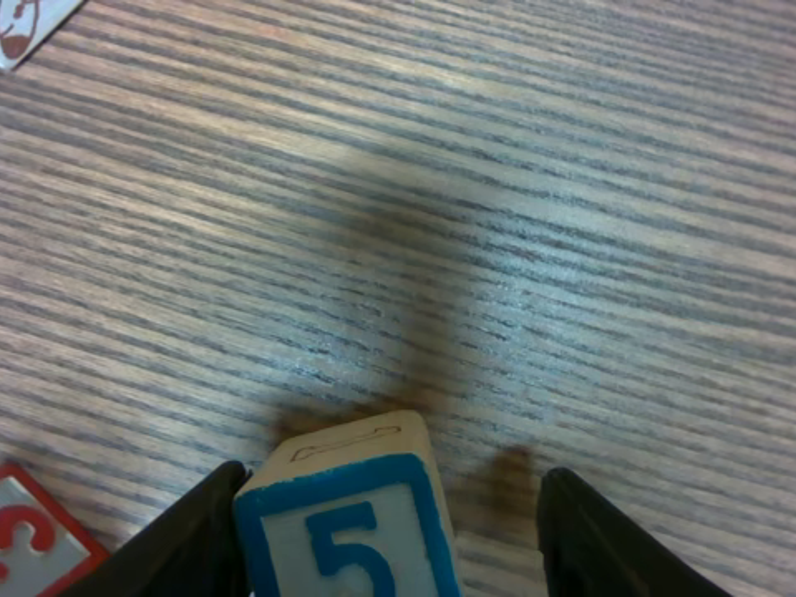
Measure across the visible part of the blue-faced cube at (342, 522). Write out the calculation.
True size ≈ 2.9 cm
Opposite edges: (243, 545), (443, 500)
Size in pixels = √((443 - 243)² + (545 - 500)²) = 205 px
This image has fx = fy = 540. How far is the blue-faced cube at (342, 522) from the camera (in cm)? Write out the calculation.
Distance = focal length × true size / size in pixels = 540 × 2.9 / 205 = 7.6 cm
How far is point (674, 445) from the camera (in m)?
0.111
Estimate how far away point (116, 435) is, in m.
0.111
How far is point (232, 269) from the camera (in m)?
0.111
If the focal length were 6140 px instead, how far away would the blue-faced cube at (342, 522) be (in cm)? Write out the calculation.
Distance = focal length × true size / size in pixels = 6140 × 2.9 / 205 = 86.9 cm
